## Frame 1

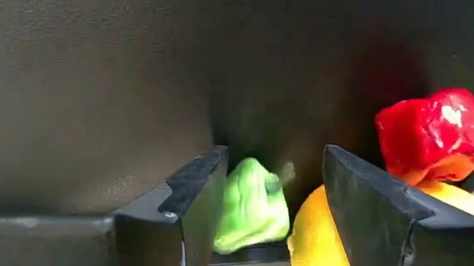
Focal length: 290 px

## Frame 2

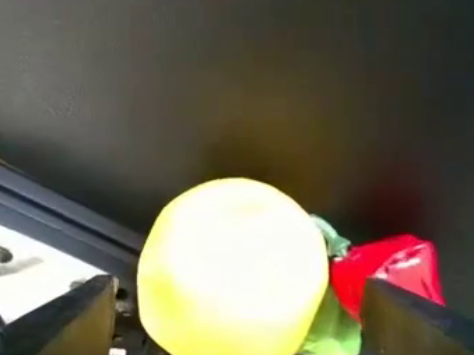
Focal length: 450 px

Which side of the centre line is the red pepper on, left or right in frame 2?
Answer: Right
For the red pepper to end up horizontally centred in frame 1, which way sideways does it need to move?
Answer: Left
